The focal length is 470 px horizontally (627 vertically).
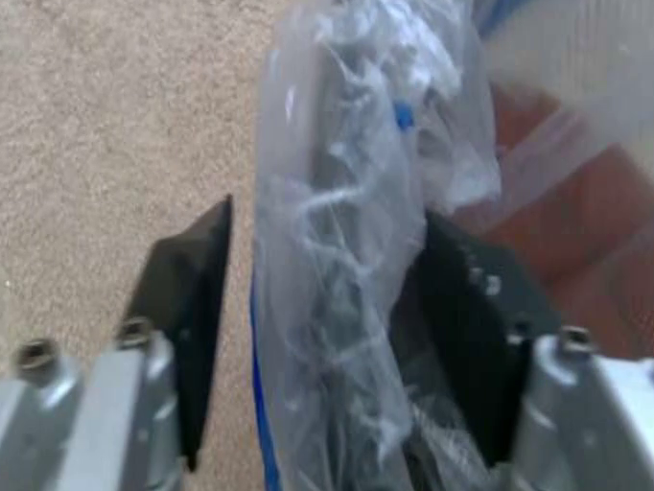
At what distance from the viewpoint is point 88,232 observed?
30.6 cm

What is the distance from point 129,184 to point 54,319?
0.084 meters

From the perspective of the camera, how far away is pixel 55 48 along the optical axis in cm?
32.7

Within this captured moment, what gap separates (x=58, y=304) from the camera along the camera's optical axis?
292 millimetres

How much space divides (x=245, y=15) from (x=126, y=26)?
93mm

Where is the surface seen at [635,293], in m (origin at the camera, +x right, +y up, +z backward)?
(0.131, -0.015, -0.212)

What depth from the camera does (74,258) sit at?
0.300 m

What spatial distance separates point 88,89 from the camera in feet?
1.072

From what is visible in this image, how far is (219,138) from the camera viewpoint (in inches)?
13.58

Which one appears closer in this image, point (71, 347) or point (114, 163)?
point (71, 347)

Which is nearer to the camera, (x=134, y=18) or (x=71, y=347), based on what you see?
(x=71, y=347)

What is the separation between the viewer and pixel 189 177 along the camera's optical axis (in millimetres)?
332

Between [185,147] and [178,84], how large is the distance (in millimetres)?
39

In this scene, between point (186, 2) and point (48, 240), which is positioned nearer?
point (48, 240)

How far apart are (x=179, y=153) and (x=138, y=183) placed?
0.110 feet

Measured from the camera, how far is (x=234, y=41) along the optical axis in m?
0.366

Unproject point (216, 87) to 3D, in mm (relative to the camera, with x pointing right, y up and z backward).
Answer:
(-84, 91, -353)

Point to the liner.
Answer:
(362, 183)
